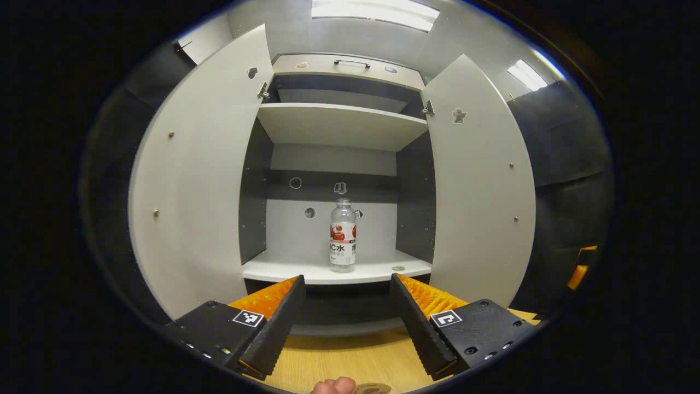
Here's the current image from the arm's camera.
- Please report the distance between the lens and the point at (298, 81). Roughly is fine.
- about 401 mm
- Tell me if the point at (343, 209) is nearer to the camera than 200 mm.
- no
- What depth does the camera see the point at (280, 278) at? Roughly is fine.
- about 304 mm
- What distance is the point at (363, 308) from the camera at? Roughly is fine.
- about 452 mm
